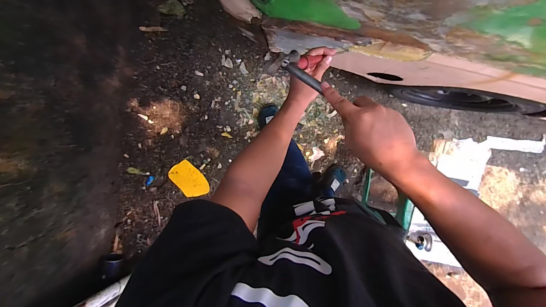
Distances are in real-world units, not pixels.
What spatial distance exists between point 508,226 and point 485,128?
1299mm

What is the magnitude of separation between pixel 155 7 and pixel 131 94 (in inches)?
17.66

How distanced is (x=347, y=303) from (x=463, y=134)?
1433mm

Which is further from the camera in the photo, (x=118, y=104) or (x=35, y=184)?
(x=118, y=104)

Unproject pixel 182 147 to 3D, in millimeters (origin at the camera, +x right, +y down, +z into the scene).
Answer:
(-473, -32, 1290)

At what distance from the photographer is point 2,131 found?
2.447 feet

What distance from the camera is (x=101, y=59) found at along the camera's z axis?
106.3 centimetres

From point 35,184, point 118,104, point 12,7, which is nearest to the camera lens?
point 12,7

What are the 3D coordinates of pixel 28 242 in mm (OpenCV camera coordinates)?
(-865, 315, 873)

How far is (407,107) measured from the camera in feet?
4.20

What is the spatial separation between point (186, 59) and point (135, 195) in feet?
2.52

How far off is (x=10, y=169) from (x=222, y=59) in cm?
91.9

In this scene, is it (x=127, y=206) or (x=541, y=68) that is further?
(x=127, y=206)

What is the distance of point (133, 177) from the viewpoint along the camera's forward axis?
1.32 meters

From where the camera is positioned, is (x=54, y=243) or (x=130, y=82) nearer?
(x=54, y=243)

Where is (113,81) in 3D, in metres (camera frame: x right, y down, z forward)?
(-0.742, -0.333, 1.149)

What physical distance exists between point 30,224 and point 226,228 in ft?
3.26

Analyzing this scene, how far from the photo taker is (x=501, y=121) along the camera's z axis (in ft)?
4.13

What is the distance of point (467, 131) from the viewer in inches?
50.39

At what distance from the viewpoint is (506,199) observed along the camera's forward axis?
1.28 metres

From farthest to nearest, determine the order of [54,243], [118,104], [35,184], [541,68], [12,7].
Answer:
[118,104], [54,243], [35,184], [12,7], [541,68]

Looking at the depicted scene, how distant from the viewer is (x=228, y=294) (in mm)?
207

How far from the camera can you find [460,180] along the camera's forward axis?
0.87 meters
